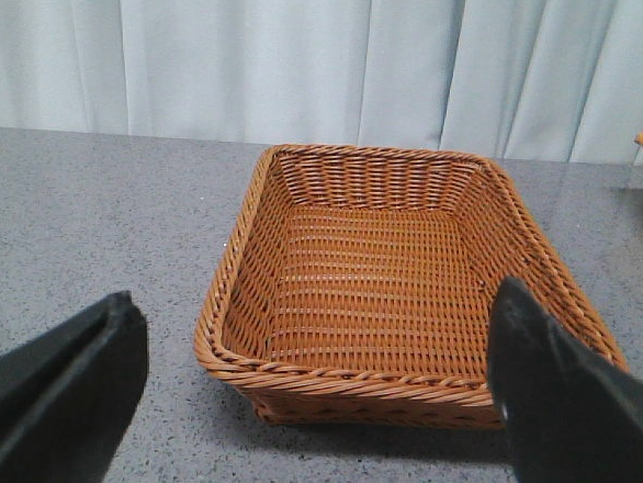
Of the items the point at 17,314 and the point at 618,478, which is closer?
the point at 618,478

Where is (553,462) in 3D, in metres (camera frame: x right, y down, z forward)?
(0.035, 0.034, 0.084)

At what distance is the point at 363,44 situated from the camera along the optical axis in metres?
0.67

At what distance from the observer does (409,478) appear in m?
0.31

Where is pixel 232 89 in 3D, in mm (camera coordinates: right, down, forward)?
(-119, -202, 709)

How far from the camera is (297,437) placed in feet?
1.07

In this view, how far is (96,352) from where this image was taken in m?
0.08

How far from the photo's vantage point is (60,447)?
7.6 cm

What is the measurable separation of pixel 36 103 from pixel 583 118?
735 mm

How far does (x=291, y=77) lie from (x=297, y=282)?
0.36 meters

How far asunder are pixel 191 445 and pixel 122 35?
538mm

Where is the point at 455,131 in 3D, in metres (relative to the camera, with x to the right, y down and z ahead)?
(0.184, -0.151, 0.728)

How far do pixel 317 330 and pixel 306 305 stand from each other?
30 millimetres

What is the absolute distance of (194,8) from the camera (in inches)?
25.61

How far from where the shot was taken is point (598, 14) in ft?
2.17

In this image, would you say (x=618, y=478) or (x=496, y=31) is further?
(x=496, y=31)

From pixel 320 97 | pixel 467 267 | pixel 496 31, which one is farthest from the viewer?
pixel 320 97

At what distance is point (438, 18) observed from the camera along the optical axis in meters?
0.65

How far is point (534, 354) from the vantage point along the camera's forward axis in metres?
0.09

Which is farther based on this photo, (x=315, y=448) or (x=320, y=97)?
(x=320, y=97)

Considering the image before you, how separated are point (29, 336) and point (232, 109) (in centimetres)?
42.3

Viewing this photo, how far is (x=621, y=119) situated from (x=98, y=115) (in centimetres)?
70.7

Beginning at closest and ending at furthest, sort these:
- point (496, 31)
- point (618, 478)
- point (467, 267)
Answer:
1. point (618, 478)
2. point (467, 267)
3. point (496, 31)
